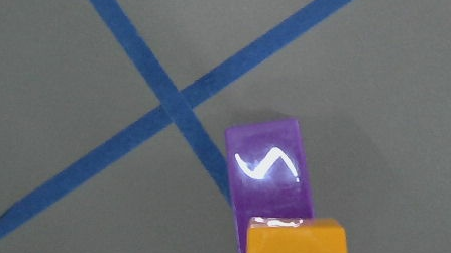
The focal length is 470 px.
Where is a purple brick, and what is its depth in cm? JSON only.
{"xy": [264, 153], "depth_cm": 18.4}
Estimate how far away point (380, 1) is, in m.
0.21
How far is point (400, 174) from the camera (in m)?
0.21
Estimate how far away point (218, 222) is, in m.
0.21
